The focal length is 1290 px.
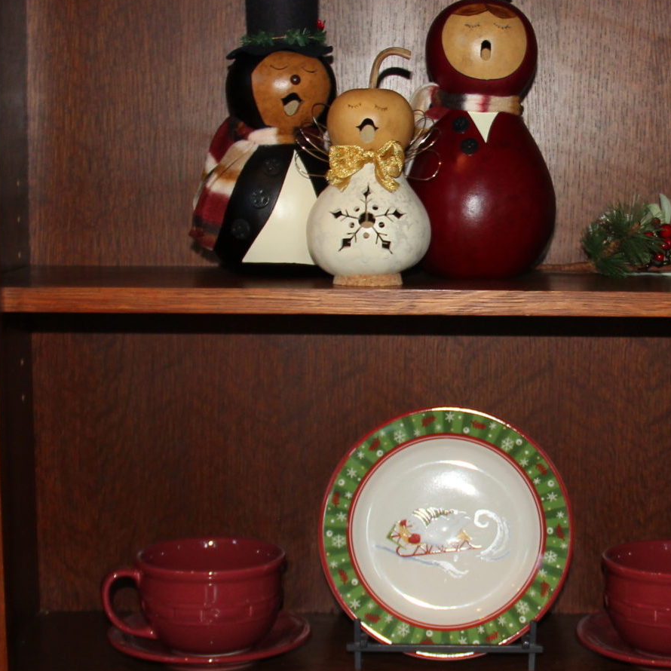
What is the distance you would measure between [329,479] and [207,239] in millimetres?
277

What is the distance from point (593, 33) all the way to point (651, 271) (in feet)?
0.94

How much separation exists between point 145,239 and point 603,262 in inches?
19.3

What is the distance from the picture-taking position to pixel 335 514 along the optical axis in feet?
4.06

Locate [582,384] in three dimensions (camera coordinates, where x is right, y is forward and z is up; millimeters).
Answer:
(268, 1380, -54)

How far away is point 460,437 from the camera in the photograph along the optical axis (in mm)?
1235

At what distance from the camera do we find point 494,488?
1237mm

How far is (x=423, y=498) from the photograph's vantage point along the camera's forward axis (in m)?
1.24

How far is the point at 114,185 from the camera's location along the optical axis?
1.39 m

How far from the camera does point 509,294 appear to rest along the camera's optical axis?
42.4 inches

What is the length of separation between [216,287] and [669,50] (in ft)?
1.87

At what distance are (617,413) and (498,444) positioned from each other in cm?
21

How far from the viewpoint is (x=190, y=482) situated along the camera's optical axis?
1.42 meters

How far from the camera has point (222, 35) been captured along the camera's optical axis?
54.0 inches

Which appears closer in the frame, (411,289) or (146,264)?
(411,289)

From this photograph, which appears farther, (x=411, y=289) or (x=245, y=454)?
(x=245, y=454)

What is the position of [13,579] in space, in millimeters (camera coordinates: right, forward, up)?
(-295, 1212, -225)

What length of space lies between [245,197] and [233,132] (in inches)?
3.2

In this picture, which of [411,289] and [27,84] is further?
[27,84]

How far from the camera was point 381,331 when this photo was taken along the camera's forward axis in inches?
54.6

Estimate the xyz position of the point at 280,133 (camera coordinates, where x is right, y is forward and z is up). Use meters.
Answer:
(-0.05, 1.25, 0.19)
